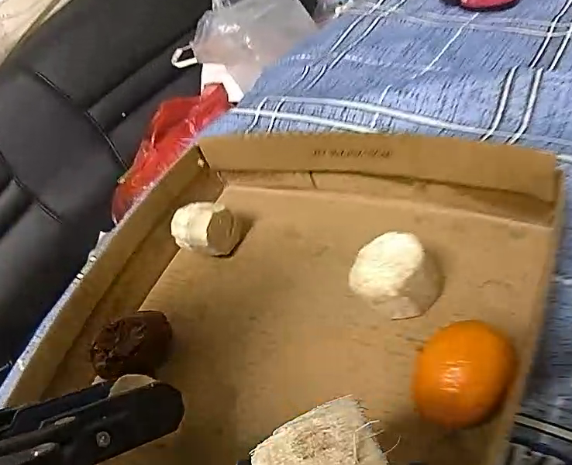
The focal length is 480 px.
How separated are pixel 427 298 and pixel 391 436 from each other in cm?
5.7

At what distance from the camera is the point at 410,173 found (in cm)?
21.5

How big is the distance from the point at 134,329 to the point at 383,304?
0.112 m

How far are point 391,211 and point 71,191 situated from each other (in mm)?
885

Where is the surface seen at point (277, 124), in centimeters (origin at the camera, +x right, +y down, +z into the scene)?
(-0.6, -7.3, 31.6)

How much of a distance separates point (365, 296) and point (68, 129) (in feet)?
3.084

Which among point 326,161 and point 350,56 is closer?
point 326,161

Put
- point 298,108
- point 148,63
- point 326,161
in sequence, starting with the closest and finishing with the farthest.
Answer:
point 326,161 → point 298,108 → point 148,63

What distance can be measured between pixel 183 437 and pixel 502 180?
0.174 meters

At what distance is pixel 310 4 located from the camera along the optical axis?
1005mm

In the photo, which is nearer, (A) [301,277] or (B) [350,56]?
(A) [301,277]

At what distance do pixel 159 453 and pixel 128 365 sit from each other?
0.044m

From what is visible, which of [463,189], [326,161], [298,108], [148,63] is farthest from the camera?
[148,63]

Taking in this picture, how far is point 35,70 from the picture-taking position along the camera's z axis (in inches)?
35.63

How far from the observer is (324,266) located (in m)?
0.221

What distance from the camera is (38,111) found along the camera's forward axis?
91.1 cm

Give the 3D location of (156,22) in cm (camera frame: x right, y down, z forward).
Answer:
(-29.0, -48.2, 97.3)

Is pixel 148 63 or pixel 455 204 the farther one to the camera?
pixel 148 63

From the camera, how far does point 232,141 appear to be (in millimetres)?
266

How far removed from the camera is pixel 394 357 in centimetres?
17.5

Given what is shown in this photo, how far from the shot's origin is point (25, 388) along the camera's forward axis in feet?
0.679

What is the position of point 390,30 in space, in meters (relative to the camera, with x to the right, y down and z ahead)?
(0.079, -0.169, 0.360)

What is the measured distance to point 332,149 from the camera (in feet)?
0.763
